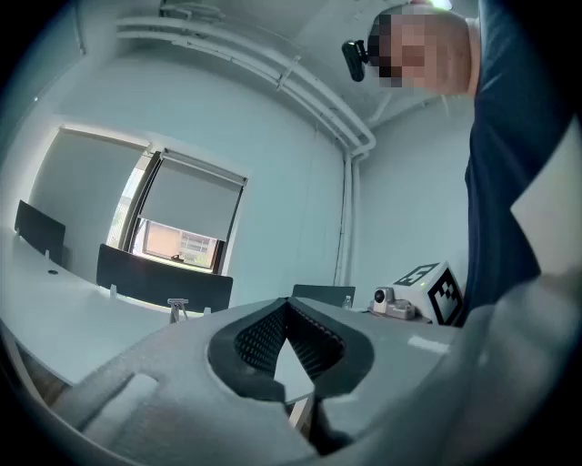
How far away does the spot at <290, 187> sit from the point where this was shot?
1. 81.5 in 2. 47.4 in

2.

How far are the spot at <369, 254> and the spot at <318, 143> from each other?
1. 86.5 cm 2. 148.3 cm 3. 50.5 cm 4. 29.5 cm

2.

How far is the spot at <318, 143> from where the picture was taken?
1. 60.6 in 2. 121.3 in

1.

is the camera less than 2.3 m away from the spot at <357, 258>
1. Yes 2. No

1.

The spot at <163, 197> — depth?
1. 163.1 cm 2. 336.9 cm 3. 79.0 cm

3.

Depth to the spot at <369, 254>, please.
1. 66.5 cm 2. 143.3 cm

2.

